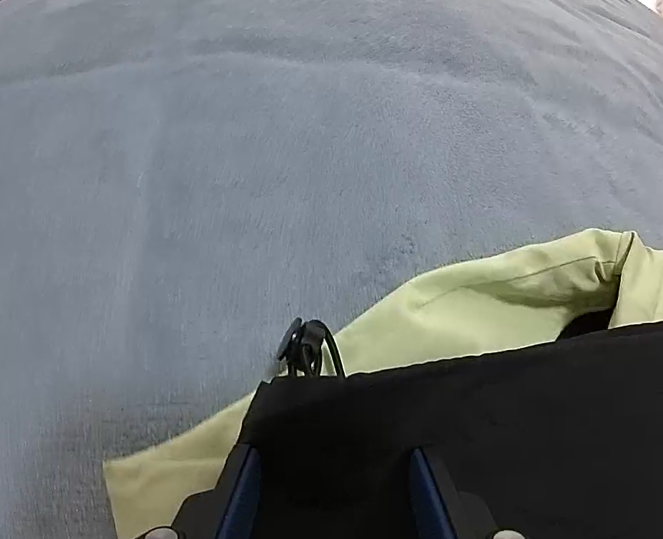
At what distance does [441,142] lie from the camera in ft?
0.730

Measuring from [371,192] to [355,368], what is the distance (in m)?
0.087

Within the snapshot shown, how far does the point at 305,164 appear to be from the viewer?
0.198 meters

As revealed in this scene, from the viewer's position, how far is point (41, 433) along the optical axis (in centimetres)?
11.7

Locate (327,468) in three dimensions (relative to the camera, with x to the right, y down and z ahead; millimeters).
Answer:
(-1, 52, 106)

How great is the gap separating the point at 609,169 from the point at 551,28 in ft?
0.736

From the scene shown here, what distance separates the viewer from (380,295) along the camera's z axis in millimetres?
162

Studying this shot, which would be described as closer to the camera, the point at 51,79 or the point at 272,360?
the point at 272,360

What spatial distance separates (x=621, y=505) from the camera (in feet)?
0.351

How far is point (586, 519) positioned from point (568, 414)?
0.035 m

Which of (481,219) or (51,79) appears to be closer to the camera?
(481,219)

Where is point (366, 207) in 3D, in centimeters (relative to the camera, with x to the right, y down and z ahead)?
(1.5, -2.7, 18.8)

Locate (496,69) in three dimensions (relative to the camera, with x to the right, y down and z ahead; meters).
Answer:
(0.120, -0.153, 0.287)

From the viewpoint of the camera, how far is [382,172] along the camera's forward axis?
0.661 feet

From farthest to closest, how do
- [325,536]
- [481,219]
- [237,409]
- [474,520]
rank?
[481,219] > [237,409] > [325,536] > [474,520]

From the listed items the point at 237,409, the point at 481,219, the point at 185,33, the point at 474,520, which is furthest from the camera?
the point at 185,33

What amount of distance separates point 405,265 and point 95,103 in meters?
0.195

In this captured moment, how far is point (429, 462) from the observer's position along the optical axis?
98 mm

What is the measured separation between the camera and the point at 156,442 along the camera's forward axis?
0.122 meters

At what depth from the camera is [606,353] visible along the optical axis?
132 millimetres

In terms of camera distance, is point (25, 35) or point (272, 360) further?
point (25, 35)

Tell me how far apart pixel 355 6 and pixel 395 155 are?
0.611 feet

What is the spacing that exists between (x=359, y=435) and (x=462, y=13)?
14.65 inches
